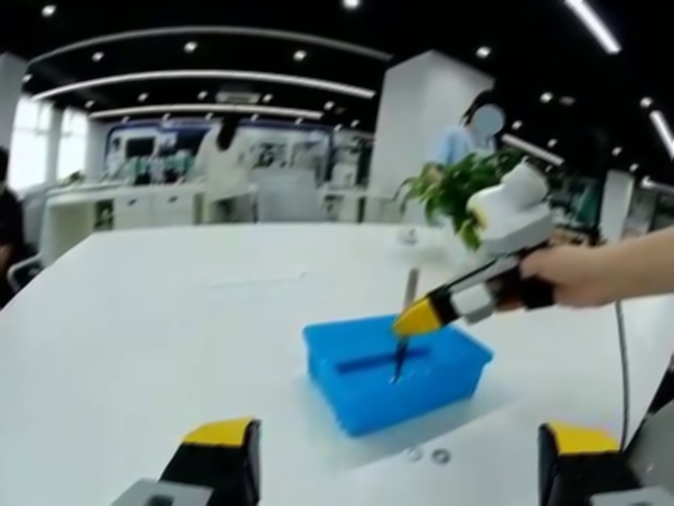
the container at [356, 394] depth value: 22.5 centimetres
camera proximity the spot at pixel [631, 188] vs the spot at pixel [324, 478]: the spot at pixel [324, 478]
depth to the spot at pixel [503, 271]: 24.0 centimetres
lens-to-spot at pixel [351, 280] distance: 63.5 centimetres
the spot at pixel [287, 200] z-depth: 181.3 centimetres
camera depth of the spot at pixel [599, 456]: 5.2 centimetres
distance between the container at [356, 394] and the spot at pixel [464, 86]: 355.8 centimetres
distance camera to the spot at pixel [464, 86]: 288.4 centimetres
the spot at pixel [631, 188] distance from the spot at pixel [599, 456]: 581.0 centimetres
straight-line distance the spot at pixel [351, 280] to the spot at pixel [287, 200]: 127.4 centimetres
